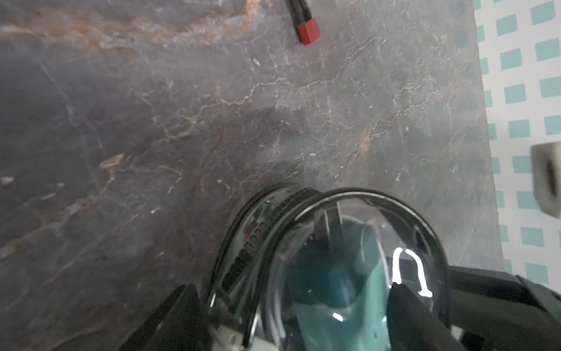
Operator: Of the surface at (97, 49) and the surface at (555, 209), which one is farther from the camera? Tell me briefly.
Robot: The surface at (555, 209), I'd say.
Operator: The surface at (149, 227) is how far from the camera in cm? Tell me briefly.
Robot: Somewhere near 9.8 cm.
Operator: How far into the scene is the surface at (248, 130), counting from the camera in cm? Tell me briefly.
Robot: 12.6 cm from the camera.
